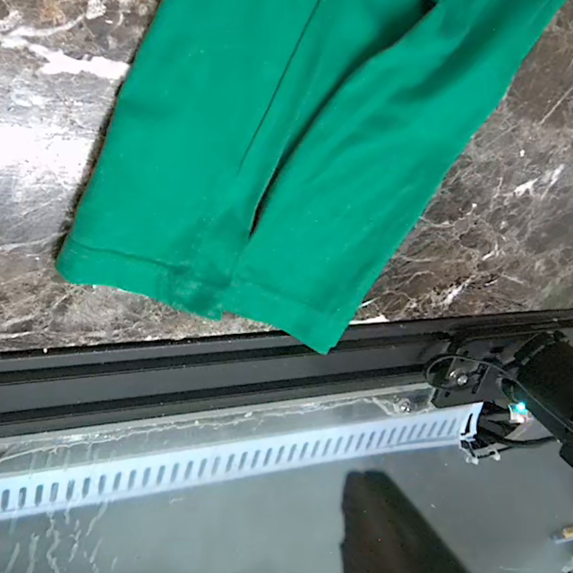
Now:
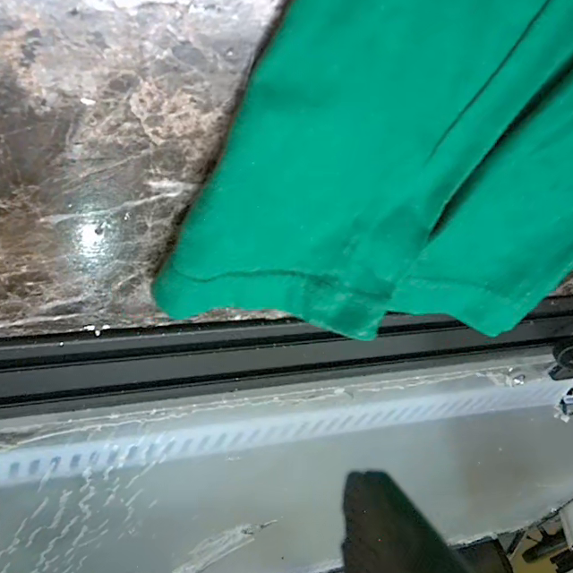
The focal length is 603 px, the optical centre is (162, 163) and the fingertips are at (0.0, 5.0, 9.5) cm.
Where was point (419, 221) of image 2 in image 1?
[241, 224]
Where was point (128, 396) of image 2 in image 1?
[75, 418]
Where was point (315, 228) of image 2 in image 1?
[171, 225]
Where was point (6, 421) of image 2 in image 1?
out of view
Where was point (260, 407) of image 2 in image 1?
[186, 432]
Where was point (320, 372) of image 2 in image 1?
[230, 398]
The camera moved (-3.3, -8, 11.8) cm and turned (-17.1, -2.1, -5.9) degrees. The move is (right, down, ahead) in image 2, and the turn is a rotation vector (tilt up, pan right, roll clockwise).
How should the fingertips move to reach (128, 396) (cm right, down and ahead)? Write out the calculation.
Match in image 1: (75, 418)
Lens distortion: small
Without the rotation = (75, 418) rotated by (17.1, 2.1, 5.9) degrees = (88, 216)
Parallax in y = 216 - 396 = -180 px
Pixels from centre = 216 - 163 = 53 px
Depth = (focal length * move down - pixels from centre * move ahead) / parallax = (603 * (-8) - 53 * 11.8) / (-180) = (-4824 - 625.4) / (-180) = -5449.4 / (-180) = 30.3 cm
Right of the camera ≈ -1.7 cm
Down from the camera ≈ 10.9 cm
From the fingertips = (right, down, depth) - fingertips = (-1.7, 10.9, 30.3) - (0.0, 5.0, 9.5) = (-1.7, 5.9, 20.8) cm
Between the fingers? no
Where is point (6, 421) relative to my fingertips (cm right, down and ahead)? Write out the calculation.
Match in image 1: out of view, so can't triangulate
Depth ≈ 27.9 cm
Right of the camera ≈ -7.2 cm
Down from the camera ≈ 11.2 cm
From the fingertips = (right, down, depth) - fingertips = (-7.2, 11.2, 27.9) - (0.0, 5.0, 9.5) = (-7.2, 6.2, 18.4) cm
Between the fingers? no
